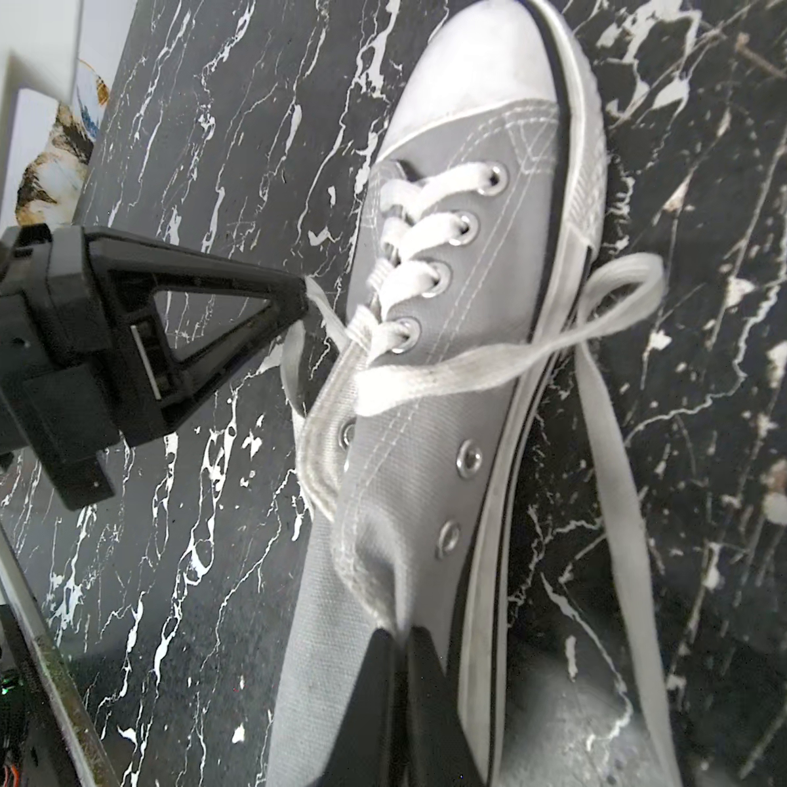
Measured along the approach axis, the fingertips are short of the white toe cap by 3.8 inches.
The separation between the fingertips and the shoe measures 3.1 inches.
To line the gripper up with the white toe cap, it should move 0.7 inches right and 4.4 inches up.
